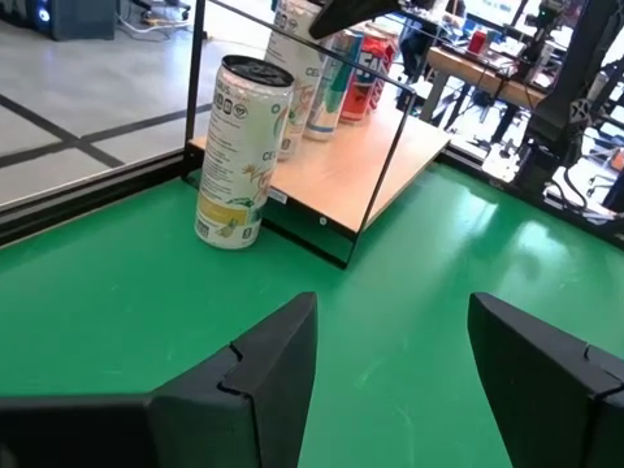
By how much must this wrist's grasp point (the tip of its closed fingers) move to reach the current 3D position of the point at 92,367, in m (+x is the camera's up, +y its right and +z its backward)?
(-0.065, -0.160, -0.173)

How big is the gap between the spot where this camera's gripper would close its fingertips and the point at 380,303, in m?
0.30

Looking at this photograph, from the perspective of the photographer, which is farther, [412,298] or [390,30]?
[390,30]

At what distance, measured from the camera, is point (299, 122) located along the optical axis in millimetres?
440

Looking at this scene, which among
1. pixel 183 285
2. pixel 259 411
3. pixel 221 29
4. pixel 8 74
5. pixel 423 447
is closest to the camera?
pixel 259 411

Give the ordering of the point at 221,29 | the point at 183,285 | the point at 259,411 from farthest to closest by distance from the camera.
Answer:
the point at 221,29, the point at 183,285, the point at 259,411

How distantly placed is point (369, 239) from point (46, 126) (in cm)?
217.6

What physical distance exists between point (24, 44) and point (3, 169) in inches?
60.47

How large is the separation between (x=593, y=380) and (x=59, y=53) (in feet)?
11.47

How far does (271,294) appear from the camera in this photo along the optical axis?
1.217 ft

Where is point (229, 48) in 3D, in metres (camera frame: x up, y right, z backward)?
(1.683, -0.739, -3.920)

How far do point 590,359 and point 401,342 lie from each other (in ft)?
1.02

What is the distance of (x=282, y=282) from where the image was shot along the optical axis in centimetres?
38.6

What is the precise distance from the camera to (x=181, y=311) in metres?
0.33

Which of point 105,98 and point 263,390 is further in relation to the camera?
point 105,98

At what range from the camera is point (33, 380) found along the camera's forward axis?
265 mm

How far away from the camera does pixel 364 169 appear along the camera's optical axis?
51.0 cm

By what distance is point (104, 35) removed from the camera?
3.23m

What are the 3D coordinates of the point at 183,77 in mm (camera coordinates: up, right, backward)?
(1128, -912, -3139)

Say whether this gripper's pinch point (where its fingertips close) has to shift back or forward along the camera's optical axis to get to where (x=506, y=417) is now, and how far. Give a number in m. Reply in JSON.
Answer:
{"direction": "back", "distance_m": 0.026}

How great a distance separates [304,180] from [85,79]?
275.9 cm

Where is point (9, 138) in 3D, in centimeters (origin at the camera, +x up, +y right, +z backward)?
(41.9, -131.5, -197.7)

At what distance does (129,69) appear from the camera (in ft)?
9.79

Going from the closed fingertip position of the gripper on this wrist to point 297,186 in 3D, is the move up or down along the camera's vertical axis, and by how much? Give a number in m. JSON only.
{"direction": "up", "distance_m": 0.068}

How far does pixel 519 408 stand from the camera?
7.6cm

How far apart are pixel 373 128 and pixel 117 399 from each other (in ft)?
2.09
